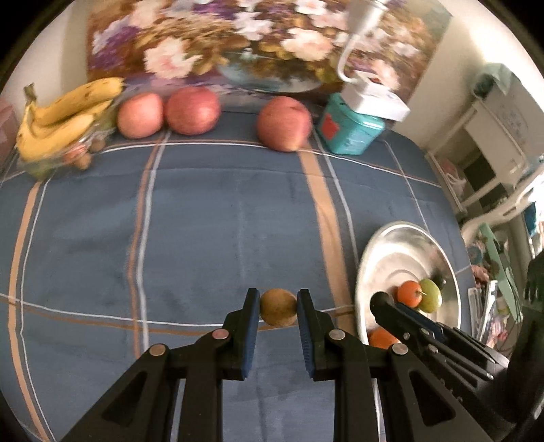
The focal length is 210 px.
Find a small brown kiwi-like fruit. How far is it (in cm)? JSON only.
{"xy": [278, 307], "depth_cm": 11.2}
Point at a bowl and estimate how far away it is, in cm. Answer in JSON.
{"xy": [401, 245], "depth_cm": 25.5}
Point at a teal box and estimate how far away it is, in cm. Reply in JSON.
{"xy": [350, 131], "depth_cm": 25.8}
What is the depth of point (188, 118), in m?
0.210
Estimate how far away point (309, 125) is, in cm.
24.8
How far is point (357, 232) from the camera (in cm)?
24.1
